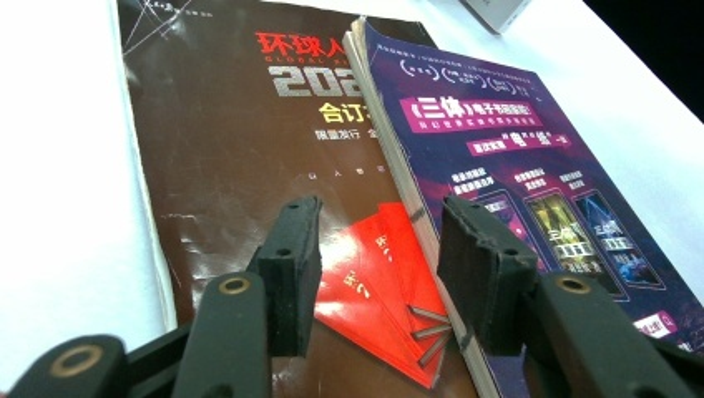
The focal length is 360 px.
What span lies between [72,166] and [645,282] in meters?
0.287

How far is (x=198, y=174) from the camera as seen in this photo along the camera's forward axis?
5.64 inches

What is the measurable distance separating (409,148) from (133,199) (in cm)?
12.5

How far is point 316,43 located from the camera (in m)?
0.219

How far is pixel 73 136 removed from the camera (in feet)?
0.449

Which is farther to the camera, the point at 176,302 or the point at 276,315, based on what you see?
the point at 176,302

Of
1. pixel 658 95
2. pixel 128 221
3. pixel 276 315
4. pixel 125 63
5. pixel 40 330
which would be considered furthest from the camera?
pixel 658 95

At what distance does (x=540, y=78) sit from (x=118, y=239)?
1.130ft

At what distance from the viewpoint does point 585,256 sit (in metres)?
0.198

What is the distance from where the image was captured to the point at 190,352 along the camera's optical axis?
0.053 meters

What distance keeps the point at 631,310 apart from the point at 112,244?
0.798ft

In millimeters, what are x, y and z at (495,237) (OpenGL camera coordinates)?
(32, -9, -80)

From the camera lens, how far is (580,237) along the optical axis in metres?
0.205

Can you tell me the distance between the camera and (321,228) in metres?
0.152

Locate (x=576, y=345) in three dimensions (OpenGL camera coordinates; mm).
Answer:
(33, -22, -52)

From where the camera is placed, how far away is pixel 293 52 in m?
0.207

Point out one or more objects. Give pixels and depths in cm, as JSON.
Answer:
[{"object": "brown magazine", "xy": [241, 141], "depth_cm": 16.0}, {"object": "purple-covered book", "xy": [513, 191], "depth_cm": 20.3}]

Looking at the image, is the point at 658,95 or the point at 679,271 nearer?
the point at 679,271
